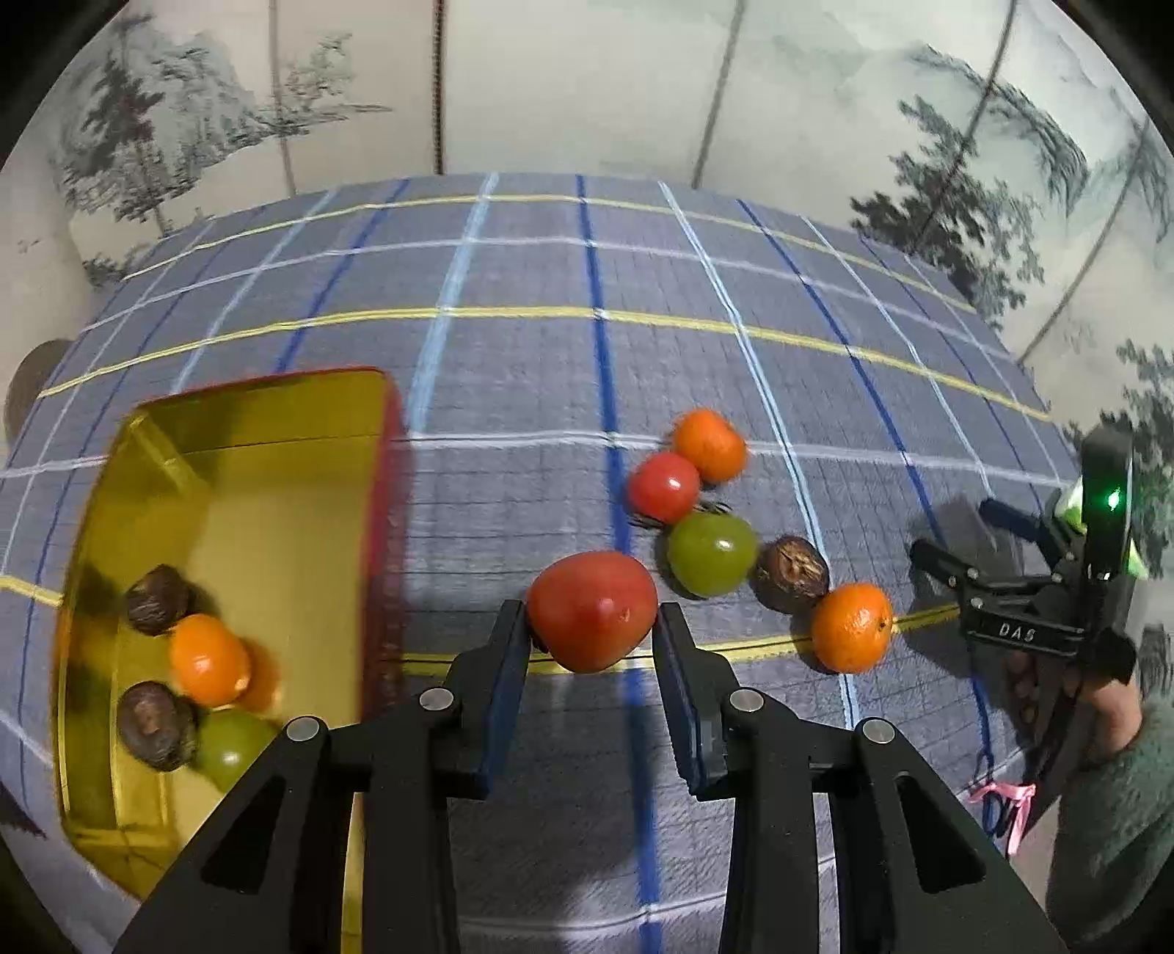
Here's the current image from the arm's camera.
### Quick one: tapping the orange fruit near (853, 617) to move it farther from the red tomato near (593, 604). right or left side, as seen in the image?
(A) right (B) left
(B)

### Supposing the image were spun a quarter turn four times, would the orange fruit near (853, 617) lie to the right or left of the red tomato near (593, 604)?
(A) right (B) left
(A)

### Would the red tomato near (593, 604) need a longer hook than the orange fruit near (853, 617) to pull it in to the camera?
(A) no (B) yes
(A)

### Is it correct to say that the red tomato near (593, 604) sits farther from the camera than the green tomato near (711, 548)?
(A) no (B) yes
(A)

